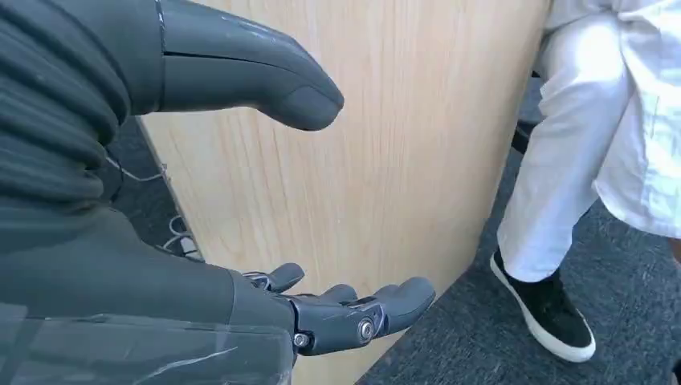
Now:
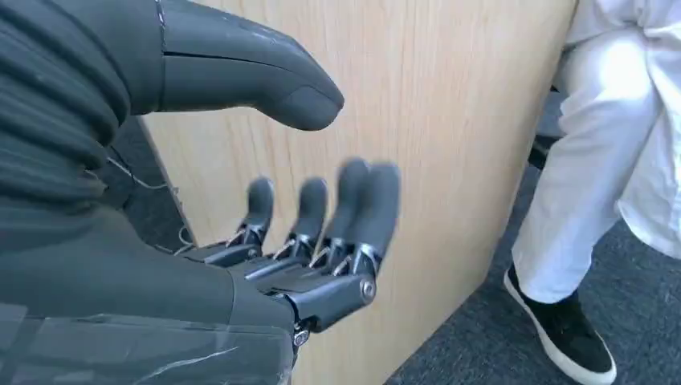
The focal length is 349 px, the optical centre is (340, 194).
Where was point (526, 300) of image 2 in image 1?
[510, 280]
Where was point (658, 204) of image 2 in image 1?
[630, 181]
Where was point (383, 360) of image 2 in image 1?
[373, 341]
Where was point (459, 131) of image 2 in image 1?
[442, 115]
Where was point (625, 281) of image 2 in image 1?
[605, 262]
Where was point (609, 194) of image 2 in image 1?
[586, 174]
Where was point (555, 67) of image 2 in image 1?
[535, 53]
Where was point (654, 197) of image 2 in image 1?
[627, 176]
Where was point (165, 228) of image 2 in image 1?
[156, 219]
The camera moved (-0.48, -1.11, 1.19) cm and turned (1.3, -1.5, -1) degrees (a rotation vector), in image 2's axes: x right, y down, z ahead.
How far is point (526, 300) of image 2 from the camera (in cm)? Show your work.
Same point in image 1: (510, 280)
Lens distortion: small
Corrected for the turn = (510, 280) rotated by (-1.3, 1.5, 1) degrees = (521, 293)
Disparity in y = 293 - 300 = -7 px, too small to triangulate
Estimated depth ~ 81.2 cm
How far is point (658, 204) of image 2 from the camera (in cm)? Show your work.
Same point in image 1: (630, 181)
Lens distortion: small
Corrected for the turn = (630, 181) rotated by (-1.3, 1.5, 1) degrees = (646, 194)
Disparity in x = 646 - 658 = -12 px
Pixels from centre = 646 - 340 = 306 px
Depth = (focal length * move right - pixels from centre * move ahead) / disparity = (349 * (-0.48) - 306 * 1.19) / (-12) = (-167.52 - 364.14) / (-12) = -531.66 / (-12) = 44.3 cm
